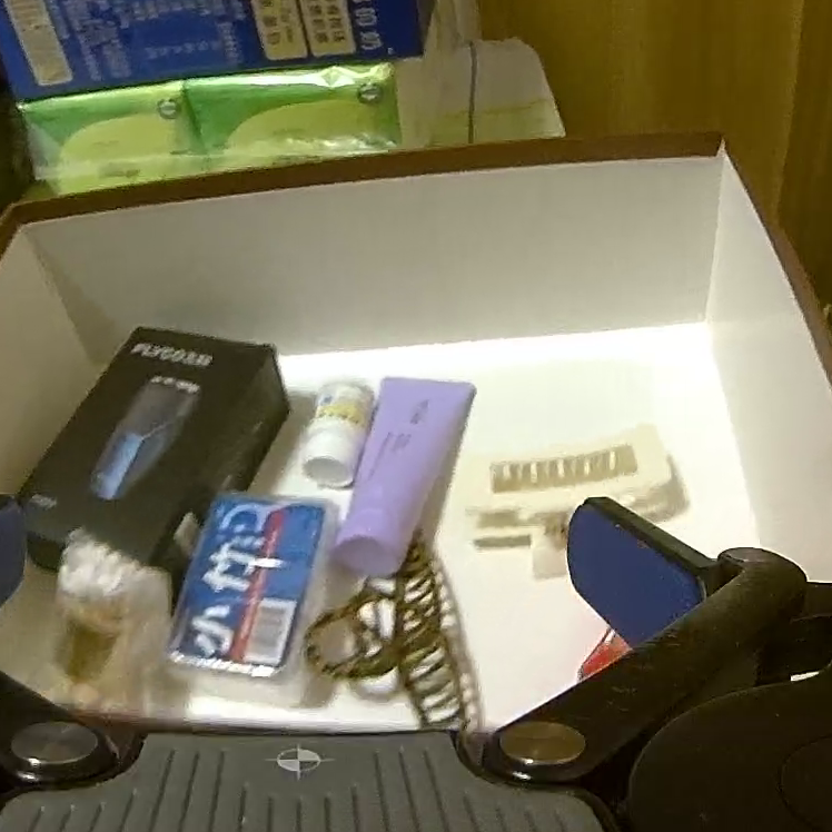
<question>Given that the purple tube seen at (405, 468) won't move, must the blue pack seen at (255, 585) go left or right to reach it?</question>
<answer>right</answer>
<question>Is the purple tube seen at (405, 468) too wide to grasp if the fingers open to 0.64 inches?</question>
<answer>yep</answer>
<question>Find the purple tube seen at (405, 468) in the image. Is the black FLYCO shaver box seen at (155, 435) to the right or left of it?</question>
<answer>left</answer>
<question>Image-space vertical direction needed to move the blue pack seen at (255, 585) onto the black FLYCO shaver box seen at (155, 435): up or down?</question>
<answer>up</answer>
